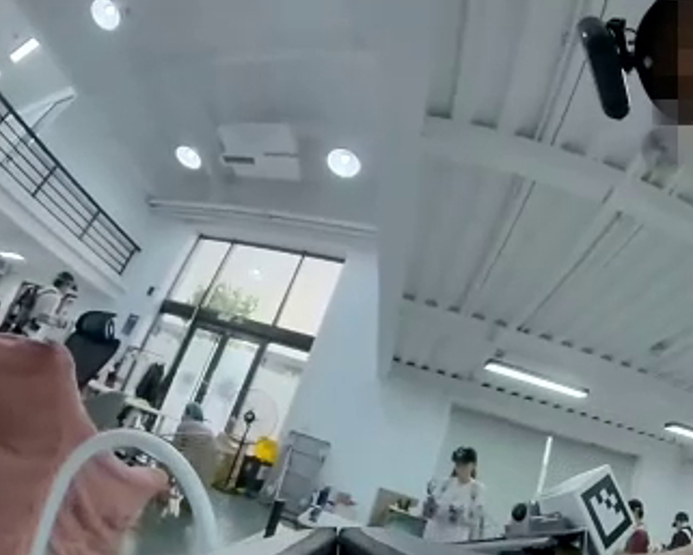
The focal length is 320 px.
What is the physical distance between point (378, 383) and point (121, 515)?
162.25 inches

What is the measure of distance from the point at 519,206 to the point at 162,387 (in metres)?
5.439

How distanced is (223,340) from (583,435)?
6.051 metres

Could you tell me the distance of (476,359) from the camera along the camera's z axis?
3.817 metres

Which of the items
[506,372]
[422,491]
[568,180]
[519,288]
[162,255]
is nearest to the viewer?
[568,180]

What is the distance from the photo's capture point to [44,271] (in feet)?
14.139

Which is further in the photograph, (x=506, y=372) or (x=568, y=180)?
(x=506, y=372)

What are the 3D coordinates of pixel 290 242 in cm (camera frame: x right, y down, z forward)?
(-103.0, -65.7, 608.3)

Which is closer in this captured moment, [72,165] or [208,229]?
[72,165]

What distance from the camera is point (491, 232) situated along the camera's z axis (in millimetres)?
2221

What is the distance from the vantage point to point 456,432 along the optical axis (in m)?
4.197

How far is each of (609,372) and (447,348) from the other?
1849 millimetres

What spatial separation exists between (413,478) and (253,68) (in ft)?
20.061

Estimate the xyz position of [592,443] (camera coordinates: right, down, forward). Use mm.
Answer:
(3895, 2327, 3890)

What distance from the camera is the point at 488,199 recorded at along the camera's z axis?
6.631 feet

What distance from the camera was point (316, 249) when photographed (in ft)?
19.605

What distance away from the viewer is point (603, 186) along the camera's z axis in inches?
55.05

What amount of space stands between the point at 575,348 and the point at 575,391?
1.525 feet

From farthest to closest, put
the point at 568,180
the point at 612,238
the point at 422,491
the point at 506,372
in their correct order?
the point at 422,491 > the point at 506,372 > the point at 612,238 > the point at 568,180

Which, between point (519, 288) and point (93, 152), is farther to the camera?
point (93, 152)

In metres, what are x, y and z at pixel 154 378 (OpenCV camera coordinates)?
(-3.130, 1.511, 4.557)

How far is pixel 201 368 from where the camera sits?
4.936 metres

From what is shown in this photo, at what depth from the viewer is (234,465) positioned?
364.0cm
